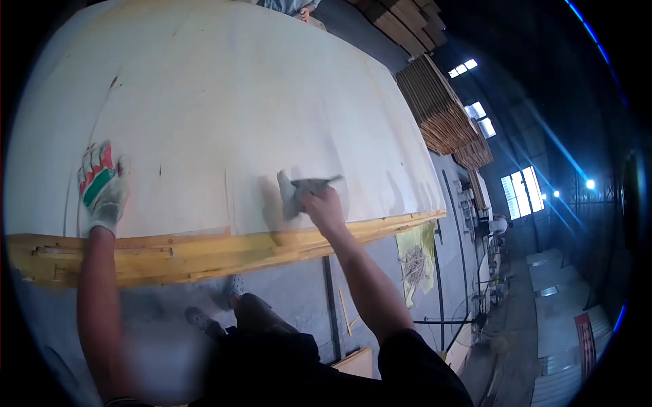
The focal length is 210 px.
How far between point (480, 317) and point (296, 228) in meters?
2.204

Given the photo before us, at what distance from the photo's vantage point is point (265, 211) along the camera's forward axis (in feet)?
1.552

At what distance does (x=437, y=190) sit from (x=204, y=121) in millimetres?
1191

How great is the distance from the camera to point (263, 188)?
49.1 cm

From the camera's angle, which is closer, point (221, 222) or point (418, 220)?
point (221, 222)

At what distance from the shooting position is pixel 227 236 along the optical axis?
0.408 metres

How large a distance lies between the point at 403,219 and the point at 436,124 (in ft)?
9.859

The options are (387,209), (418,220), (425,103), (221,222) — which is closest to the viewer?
(221,222)

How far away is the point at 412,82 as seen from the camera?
2.745 meters

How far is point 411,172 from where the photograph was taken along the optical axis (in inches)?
38.03

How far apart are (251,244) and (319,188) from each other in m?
0.196

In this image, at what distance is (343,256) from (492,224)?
5941 millimetres

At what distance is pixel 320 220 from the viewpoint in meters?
0.396

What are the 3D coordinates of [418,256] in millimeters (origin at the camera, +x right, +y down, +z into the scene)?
(1355, 737, 2632)

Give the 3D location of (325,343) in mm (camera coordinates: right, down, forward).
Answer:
(31, 1200, 1486)

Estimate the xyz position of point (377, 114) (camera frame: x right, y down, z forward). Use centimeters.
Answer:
(27.8, -44.3, 94.5)

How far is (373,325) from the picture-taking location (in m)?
0.357

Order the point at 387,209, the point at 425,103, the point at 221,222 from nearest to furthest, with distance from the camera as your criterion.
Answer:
the point at 221,222
the point at 387,209
the point at 425,103

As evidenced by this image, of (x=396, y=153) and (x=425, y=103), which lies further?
(x=425, y=103)

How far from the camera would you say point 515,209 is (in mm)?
7183

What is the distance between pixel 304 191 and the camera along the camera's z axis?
449 millimetres

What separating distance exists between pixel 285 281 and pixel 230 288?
17.66 inches
